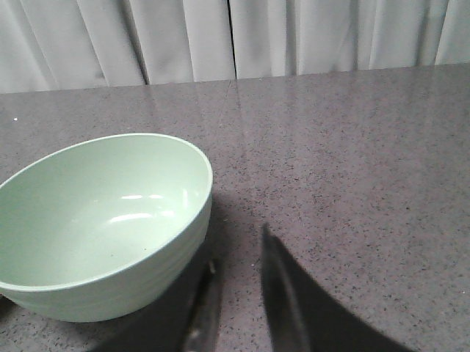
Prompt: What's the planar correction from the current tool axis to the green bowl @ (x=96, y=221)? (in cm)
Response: left by 15.2 centimeters, then down by 12.2 centimeters

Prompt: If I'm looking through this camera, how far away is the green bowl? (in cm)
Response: roughly 39.4 centimeters

